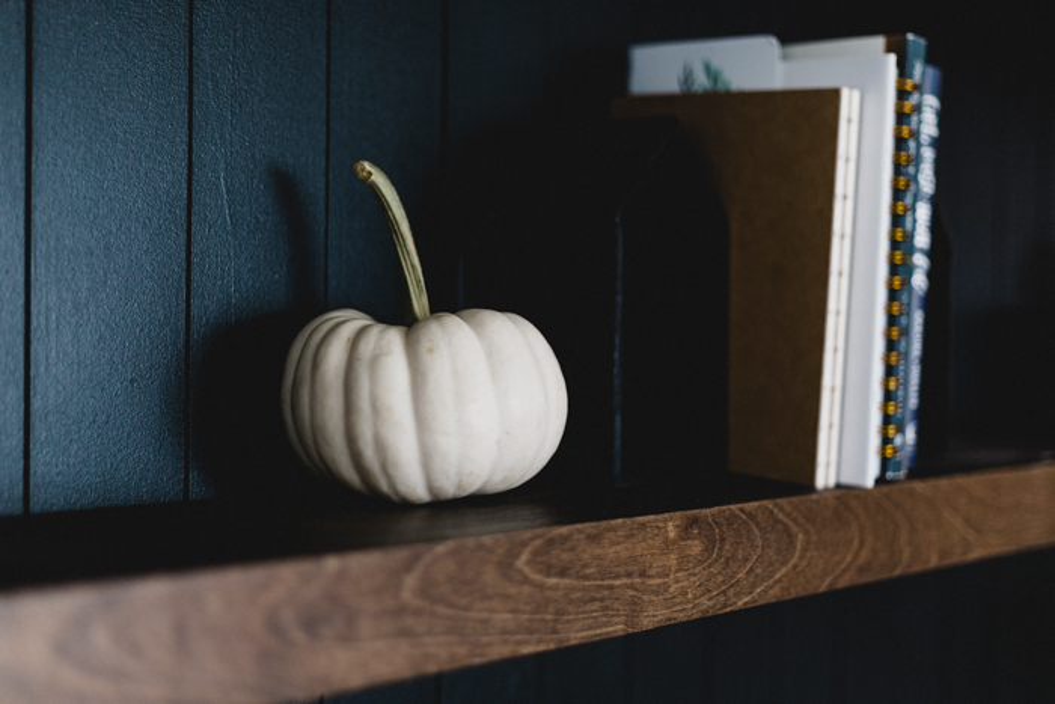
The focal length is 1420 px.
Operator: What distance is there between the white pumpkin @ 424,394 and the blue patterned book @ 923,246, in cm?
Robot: roughly 31 cm
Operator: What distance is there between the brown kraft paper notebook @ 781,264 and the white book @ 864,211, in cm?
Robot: roughly 5 cm
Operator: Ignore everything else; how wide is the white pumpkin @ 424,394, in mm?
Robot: roughly 142 mm
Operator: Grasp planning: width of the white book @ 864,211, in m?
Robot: roughly 0.14 m
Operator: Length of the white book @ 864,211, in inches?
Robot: roughly 9 in
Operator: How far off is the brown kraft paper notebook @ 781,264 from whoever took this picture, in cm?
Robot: roughly 76 cm
